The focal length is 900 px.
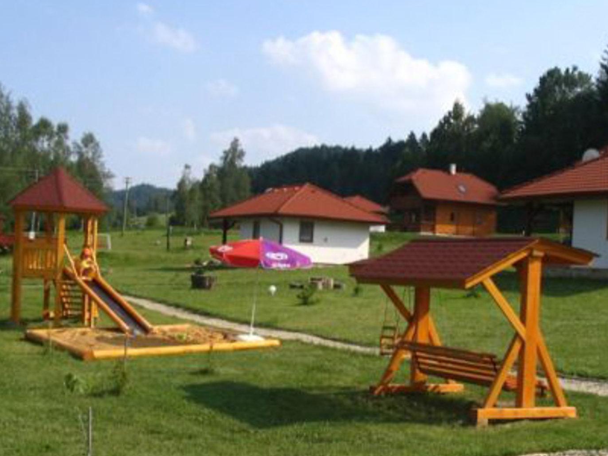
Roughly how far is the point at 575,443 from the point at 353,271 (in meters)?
4.45

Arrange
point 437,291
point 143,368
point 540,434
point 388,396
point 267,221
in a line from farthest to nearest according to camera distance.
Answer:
point 267,221 > point 437,291 > point 143,368 > point 388,396 > point 540,434

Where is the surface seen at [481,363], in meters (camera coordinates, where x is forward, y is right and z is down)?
(10.73, 2.14, 1.63)

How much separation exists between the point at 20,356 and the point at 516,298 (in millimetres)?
13676

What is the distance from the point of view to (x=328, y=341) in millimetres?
17914

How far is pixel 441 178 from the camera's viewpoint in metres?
68.0

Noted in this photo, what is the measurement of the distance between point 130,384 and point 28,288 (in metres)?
18.9

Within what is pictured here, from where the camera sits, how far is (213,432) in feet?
31.6

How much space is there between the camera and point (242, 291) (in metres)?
27.9

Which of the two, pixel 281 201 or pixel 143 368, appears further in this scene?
pixel 281 201

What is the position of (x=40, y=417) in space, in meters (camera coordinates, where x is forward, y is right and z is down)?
(10.19, -2.96, 2.14)

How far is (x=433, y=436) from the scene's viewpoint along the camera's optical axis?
945cm

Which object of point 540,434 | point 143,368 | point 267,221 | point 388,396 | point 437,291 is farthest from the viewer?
point 267,221

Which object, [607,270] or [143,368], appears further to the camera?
[607,270]

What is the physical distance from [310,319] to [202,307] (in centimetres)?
408

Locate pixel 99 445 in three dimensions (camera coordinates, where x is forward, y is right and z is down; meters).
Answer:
(8.87, -2.00, 2.14)

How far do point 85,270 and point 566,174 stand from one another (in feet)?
58.3

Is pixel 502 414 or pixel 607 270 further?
pixel 607 270

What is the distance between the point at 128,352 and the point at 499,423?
741cm

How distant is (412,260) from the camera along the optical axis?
1170cm

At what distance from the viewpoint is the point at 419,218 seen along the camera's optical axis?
217ft

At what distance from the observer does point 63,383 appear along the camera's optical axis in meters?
12.4

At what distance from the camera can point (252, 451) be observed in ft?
28.8
